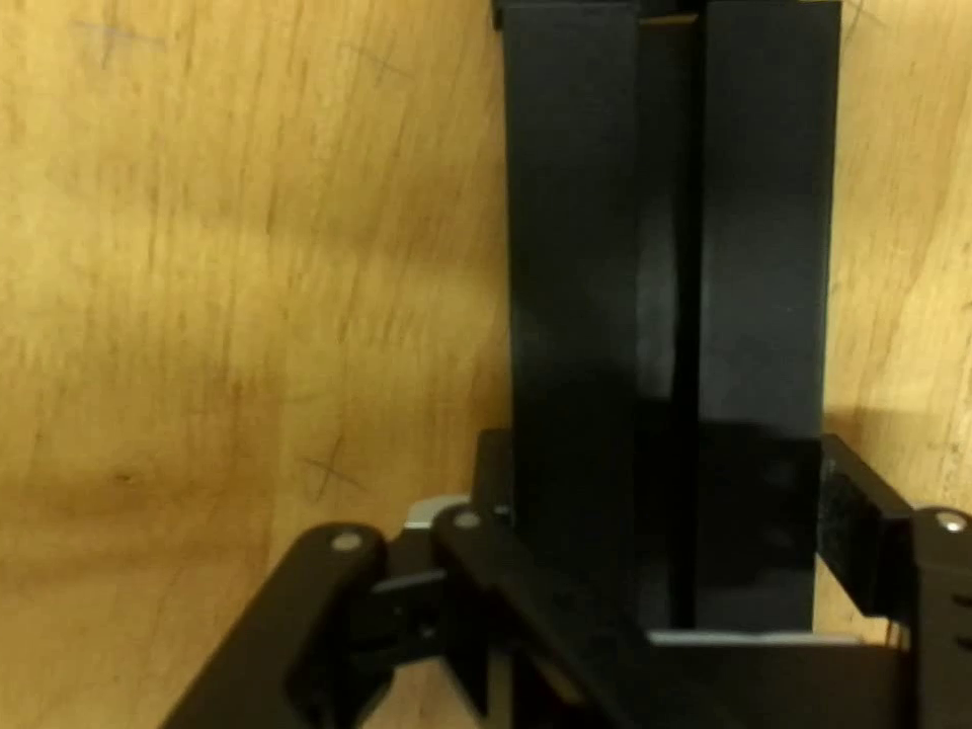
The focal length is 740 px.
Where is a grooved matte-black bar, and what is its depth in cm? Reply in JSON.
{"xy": [770, 36], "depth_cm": 13.3}
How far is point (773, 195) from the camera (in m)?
0.137
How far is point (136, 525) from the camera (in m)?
0.164
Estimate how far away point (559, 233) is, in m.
0.137
